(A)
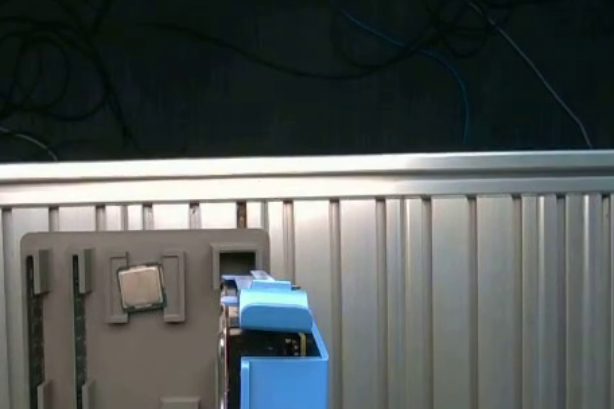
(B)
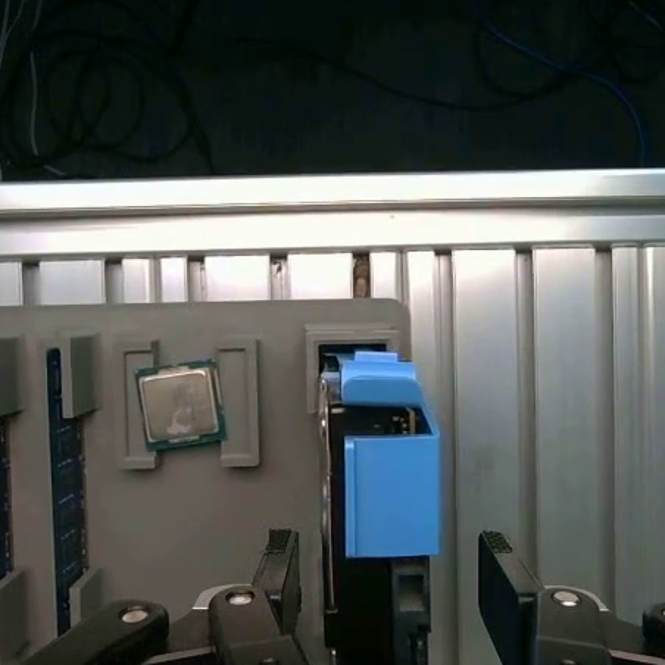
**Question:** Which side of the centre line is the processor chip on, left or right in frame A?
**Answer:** left

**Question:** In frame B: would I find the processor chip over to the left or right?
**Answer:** left

